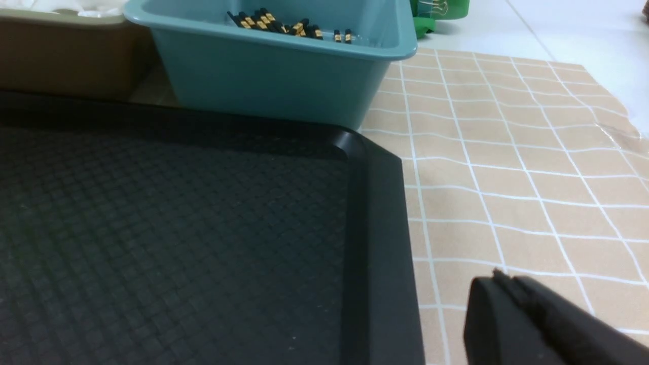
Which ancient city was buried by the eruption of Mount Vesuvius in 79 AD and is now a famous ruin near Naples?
Pompeii
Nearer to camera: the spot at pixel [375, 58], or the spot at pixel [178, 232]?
The spot at pixel [178, 232]
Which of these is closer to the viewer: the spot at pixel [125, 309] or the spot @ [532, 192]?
The spot at pixel [125, 309]
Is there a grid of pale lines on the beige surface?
Yes, there is.
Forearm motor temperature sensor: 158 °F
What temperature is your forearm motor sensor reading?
158 °F
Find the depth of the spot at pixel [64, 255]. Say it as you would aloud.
Twenty-eight centimetres
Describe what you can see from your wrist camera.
A large black tray-like object with a raised rim fills much of the view, beside a beige surface crossed by pale lines. Behind it are a blue-green bin holding small black and yellowish pieces, part of a brown container with something white in it, and a bit of a green object. A dark shape, probably part of my gripper, shows at the bottom right.
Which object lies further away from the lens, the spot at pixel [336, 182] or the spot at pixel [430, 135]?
The spot at pixel [430, 135]
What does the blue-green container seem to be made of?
Plastic, by the look of it.
